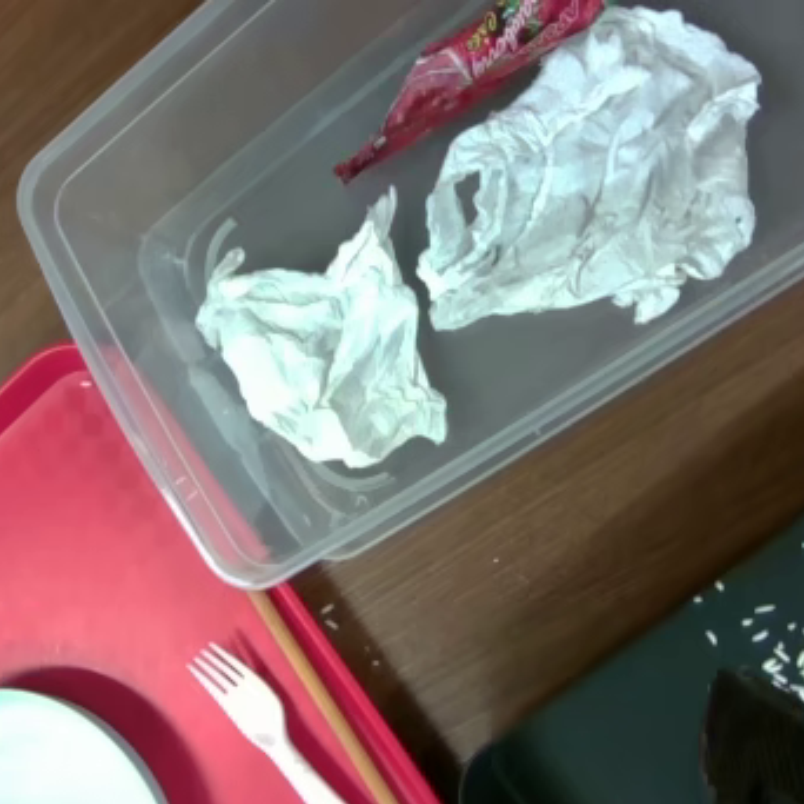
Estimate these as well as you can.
1. offset fingertips→the red wrapper at column 469, row 62, gripper frame, all three axes
(A) left 5.4 cm, down 7.6 cm and forward 27.7 cm (B) left 5.4 cm, up 7.6 cm and forward 27.7 cm (C) right 5.4 cm, down 7.6 cm and forward 27.7 cm (D) right 5.4 cm, up 7.6 cm and forward 27.7 cm
(D) right 5.4 cm, up 7.6 cm and forward 27.7 cm
2. What's the lateral misalignment of the fork at column 238, row 689 relative to the jaws?
(A) right 4.7 cm (B) left 4.7 cm
(B) left 4.7 cm
